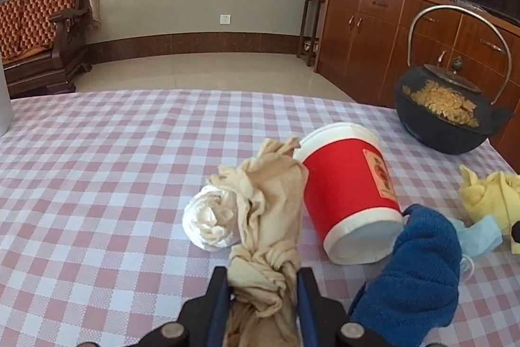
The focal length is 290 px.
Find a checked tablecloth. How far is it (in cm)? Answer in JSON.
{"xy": [56, 211], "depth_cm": 19.2}
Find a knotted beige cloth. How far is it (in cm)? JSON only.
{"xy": [269, 229], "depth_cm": 11.8}
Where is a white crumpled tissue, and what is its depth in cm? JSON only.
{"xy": [208, 221], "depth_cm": 15.8}
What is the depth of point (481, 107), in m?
0.26
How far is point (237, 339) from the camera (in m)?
0.10
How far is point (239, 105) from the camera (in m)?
0.35
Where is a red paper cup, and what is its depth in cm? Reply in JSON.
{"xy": [349, 192], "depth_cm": 16.4}
